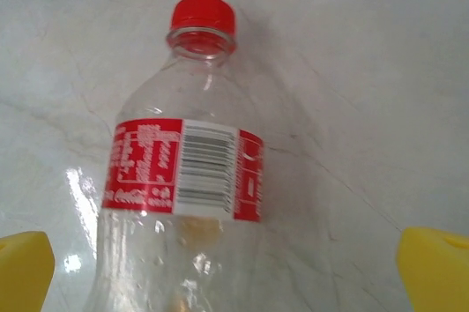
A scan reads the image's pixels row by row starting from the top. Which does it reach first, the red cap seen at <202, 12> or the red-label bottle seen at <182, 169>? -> the red cap
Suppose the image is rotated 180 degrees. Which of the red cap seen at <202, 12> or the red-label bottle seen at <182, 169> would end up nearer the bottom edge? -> the red cap
